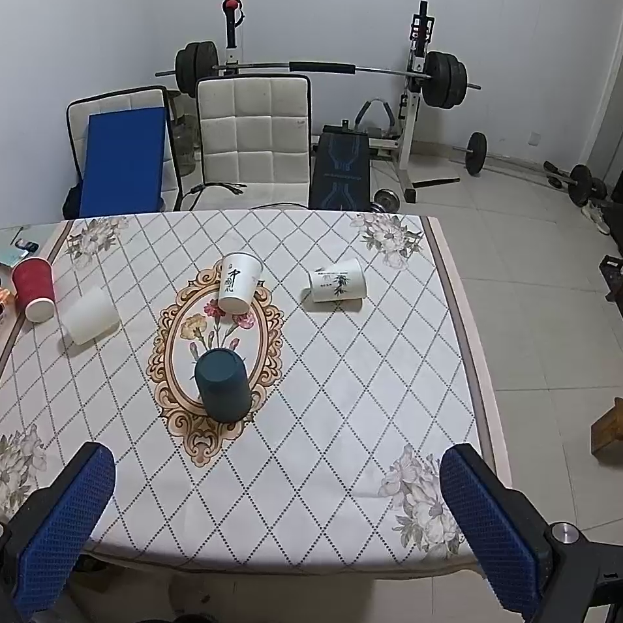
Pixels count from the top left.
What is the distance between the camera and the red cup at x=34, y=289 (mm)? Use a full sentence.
In camera coordinates, the red cup at x=34, y=289 has a depth of 650 mm.
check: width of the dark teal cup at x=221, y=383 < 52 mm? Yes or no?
No
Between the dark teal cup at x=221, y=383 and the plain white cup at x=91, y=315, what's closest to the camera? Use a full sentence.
Between the dark teal cup at x=221, y=383 and the plain white cup at x=91, y=315, the one that comes first in depth is the dark teal cup.
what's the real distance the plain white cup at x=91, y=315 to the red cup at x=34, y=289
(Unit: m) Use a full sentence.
The plain white cup at x=91, y=315 and the red cup at x=34, y=289 sit about 0.15 m from each other.
